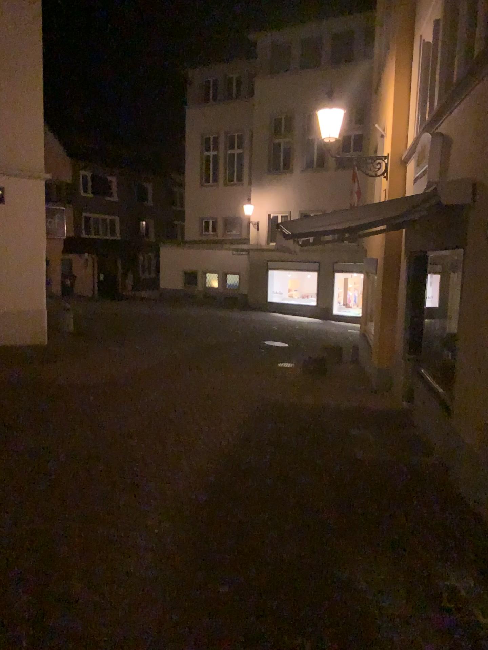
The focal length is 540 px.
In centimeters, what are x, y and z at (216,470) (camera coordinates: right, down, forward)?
(-24, 134, 477)

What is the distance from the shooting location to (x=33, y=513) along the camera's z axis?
360cm

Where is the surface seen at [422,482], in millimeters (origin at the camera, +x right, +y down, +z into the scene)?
(1490, 1372, 4527)

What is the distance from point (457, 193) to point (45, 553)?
406cm

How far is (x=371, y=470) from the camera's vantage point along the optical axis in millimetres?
4820

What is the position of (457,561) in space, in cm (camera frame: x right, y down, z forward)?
(128, 145, 324)

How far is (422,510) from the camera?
3.98m

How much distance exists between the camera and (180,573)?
305 cm

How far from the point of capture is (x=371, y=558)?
3.26 m

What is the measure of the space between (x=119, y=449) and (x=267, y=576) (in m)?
2.31

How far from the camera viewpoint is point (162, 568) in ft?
10.1

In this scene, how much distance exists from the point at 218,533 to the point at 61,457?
5.73 ft

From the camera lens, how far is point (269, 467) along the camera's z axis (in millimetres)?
4875

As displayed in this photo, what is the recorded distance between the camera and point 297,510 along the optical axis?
3975 millimetres

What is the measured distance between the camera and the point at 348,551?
3354 millimetres
